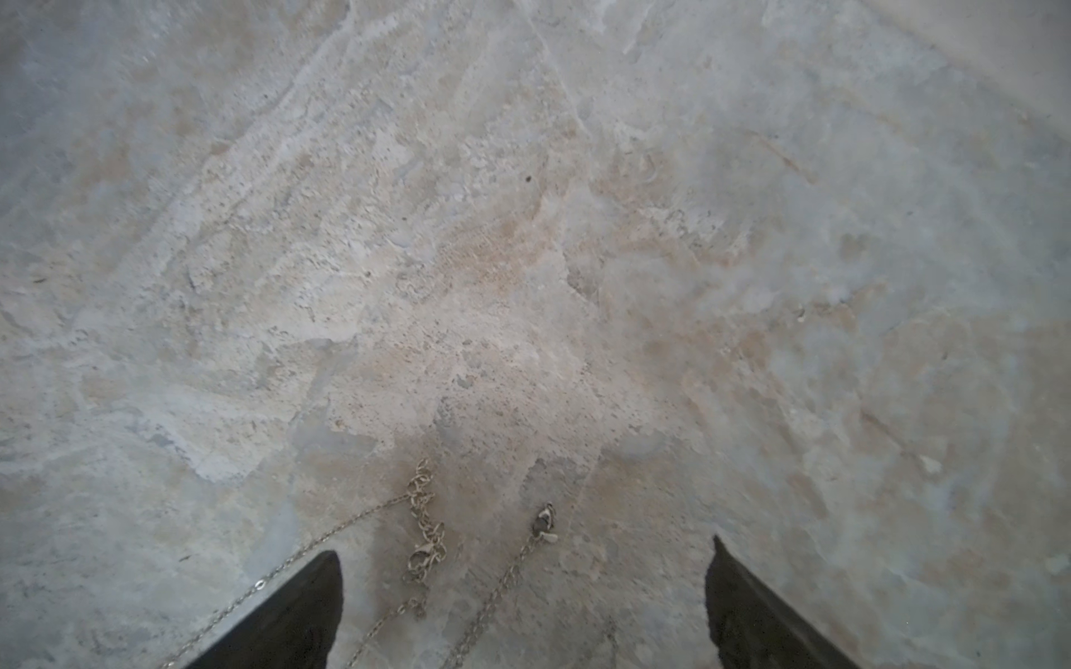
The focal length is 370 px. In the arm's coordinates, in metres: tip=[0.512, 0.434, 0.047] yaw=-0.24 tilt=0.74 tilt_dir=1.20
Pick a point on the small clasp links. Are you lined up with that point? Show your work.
Small clasp links: at (425, 533)
Spot straight below the gripper: (513, 550)
Error right in the picture ≈ -0.027 m
Error up in the picture ≈ 0.005 m
Picture right, in the arm's axes = (cos(yaw), sin(yaw)) = (cos(-0.24), sin(-0.24)) = (0.971, -0.238)
Picture up, in the arm's axes = (-sin(yaw), cos(yaw)) = (0.238, 0.971)
Move = error right × picture right + error up × picture up = -0.027 × (0.971, -0.238) + 0.005 × (0.238, 0.971) = (-0.025, 0.011) m
Target = tip + move = (0.512, 0.434) + (-0.025, 0.011) = (0.487, 0.445) m
Length of the move = √((-0.025)² + 0.011²) = 0.027 m
Lined up (within 0.02 m)? 0.027 ≥ 0.02, so no
